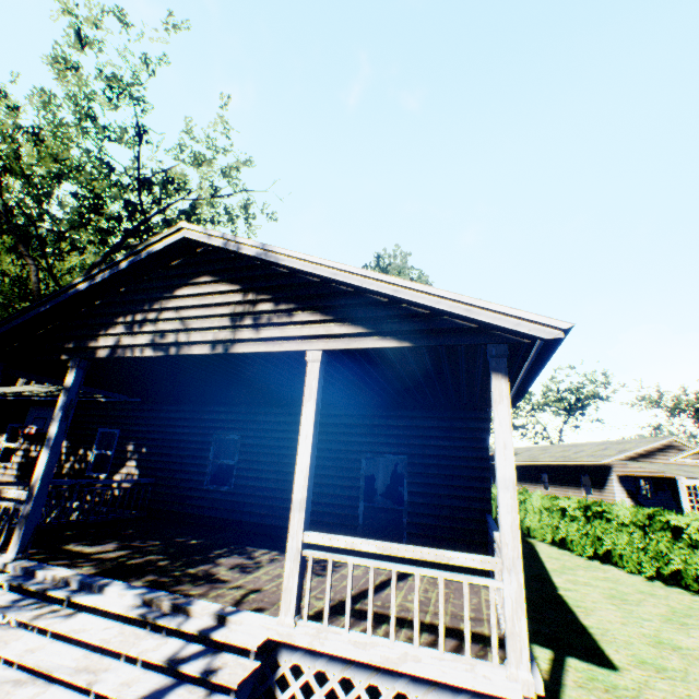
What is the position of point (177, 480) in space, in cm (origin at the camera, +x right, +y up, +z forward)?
(-539, -409, 1096)

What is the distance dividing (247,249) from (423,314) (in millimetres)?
2950

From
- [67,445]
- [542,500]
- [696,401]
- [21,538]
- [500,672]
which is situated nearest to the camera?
[500,672]

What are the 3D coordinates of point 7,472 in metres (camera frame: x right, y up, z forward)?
(-13.09, -4.70, 13.36)

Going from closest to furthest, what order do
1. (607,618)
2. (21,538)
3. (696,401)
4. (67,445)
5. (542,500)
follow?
1. (21,538)
2. (607,618)
3. (67,445)
4. (542,500)
5. (696,401)

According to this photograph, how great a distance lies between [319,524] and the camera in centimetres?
921

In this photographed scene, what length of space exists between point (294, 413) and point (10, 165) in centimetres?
1875

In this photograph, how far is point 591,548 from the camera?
13883mm

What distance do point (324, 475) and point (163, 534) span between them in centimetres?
416

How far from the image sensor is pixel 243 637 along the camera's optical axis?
156 inches

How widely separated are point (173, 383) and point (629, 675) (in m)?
10.3

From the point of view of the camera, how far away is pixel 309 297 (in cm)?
552

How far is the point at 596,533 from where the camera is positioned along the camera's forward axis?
13.7 m

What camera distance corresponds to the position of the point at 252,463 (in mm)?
10359

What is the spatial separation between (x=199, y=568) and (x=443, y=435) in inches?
238

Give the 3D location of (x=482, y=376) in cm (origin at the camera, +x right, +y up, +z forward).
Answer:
(223, -45, 587)

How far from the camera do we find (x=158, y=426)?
1185cm

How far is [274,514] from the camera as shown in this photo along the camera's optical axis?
9.66m

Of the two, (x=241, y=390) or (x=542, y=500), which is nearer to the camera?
(x=241, y=390)

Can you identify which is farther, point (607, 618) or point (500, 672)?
point (607, 618)

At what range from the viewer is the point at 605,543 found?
13.2m

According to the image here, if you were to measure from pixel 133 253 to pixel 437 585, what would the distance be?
807cm

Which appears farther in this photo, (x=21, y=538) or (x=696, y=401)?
(x=696, y=401)
